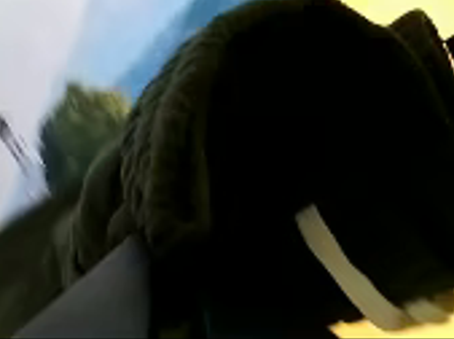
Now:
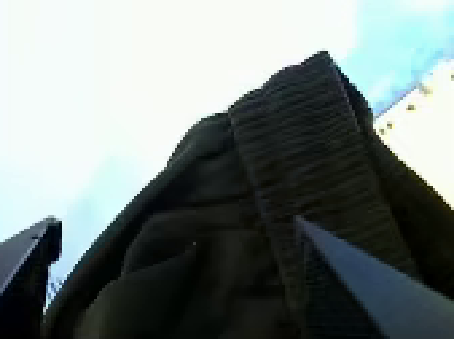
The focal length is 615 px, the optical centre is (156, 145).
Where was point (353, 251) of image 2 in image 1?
on the gripper
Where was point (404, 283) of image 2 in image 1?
on the gripper
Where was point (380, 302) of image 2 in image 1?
on the gripper
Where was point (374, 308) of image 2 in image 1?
on the gripper
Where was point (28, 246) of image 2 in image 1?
on the gripper
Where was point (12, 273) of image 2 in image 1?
on the gripper
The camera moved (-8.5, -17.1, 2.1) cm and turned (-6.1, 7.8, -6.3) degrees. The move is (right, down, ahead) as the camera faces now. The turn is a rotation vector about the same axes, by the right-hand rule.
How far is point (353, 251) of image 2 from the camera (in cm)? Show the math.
Match in image 1: it moves with the camera, so can't triangulate
Depth by eye ≈ 14.2 cm
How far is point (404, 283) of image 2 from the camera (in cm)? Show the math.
Match in image 1: it moves with the camera, so can't triangulate
Depth by eye ≈ 12.4 cm
